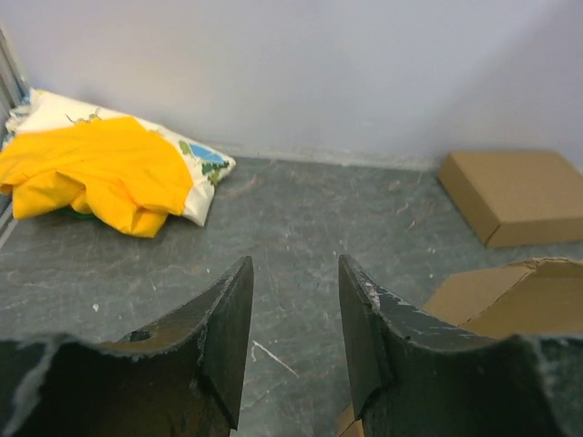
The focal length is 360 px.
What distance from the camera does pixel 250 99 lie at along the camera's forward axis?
0.609m

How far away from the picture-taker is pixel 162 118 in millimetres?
628

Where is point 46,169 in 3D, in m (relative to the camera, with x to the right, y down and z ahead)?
(-0.320, -0.061, 0.450)

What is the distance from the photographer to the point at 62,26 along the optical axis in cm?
51.7

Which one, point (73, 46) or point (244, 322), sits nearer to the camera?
point (244, 322)

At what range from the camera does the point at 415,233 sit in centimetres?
60.2

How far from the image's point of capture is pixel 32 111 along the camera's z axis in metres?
0.552

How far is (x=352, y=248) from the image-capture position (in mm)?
558

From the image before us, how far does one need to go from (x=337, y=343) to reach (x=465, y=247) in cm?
29.6

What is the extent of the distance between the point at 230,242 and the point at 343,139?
0.982ft

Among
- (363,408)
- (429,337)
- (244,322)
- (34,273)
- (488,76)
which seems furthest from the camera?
(488,76)

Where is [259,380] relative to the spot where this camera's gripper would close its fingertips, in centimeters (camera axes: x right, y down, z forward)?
(-4.1, 16.6, 25.5)

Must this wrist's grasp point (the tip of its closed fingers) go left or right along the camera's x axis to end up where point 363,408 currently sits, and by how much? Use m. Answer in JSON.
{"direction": "right", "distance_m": 0.019}

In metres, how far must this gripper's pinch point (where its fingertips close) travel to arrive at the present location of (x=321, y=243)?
0.412

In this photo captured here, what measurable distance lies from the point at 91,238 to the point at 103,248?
1.09 inches

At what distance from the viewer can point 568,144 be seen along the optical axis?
0.734 metres

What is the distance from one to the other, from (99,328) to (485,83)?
2.297 ft

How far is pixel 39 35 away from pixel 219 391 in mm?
654

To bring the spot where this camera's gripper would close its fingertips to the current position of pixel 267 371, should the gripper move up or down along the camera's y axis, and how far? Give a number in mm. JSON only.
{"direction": "down", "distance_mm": 160}

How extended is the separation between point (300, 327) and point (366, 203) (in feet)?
0.897

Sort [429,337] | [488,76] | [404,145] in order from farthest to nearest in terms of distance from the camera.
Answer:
[404,145] → [488,76] → [429,337]

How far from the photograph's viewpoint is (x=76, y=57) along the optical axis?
549 millimetres

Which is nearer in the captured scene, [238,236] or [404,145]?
[238,236]

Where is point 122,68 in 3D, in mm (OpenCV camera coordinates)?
(-280, -239, 564)

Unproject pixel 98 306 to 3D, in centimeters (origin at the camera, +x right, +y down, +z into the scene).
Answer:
(-24.7, 11.0, 43.9)

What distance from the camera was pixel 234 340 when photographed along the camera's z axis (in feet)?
0.329
